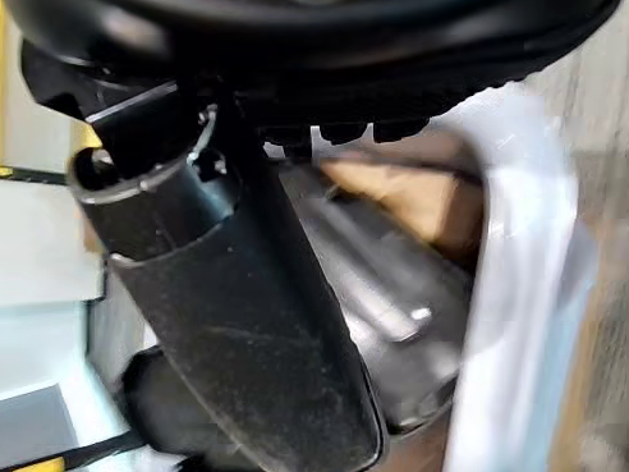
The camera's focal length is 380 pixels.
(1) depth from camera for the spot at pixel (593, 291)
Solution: That's 53cm.
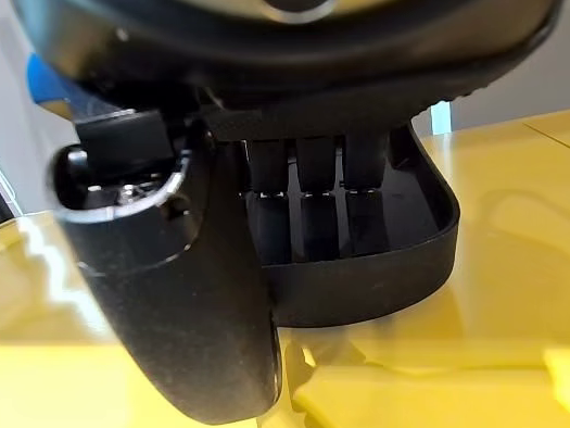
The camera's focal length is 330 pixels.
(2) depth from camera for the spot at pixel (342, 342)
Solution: That's 14cm.
